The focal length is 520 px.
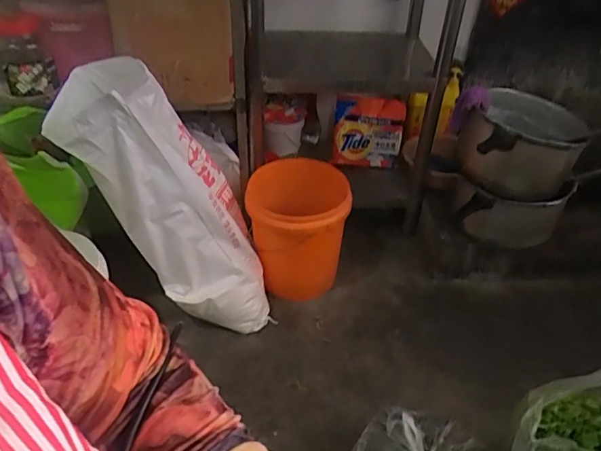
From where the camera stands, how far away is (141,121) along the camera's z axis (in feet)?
3.733

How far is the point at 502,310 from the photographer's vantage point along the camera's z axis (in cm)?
176.2

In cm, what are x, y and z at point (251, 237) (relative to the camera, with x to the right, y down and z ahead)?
(-15.0, 3.6, 158.2)

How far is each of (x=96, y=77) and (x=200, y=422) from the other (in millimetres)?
1151

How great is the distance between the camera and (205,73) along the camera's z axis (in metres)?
1.313

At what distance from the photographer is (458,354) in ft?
5.634

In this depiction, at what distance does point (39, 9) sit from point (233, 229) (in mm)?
777

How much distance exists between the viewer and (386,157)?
1.873 metres

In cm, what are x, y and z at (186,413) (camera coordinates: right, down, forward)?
(-6.8, 11.2, 30.8)

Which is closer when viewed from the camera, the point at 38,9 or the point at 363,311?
the point at 38,9

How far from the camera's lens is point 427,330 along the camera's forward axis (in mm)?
1788

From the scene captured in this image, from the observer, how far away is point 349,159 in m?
1.909

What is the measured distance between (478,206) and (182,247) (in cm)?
87.5

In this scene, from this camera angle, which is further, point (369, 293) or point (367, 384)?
point (369, 293)

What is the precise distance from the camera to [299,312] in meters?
1.612

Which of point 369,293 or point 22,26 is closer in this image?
point 22,26

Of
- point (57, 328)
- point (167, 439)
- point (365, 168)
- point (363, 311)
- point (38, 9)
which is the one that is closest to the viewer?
point (57, 328)

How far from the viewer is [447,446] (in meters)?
1.121

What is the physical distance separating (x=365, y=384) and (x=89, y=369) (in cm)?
134.2

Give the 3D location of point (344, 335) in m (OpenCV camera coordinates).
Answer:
(0.141, 0.348, 1.646)

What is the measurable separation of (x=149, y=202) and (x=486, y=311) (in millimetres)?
1186

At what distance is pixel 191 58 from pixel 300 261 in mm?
646

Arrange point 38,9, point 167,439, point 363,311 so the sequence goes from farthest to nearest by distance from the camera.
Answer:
point 363,311
point 38,9
point 167,439
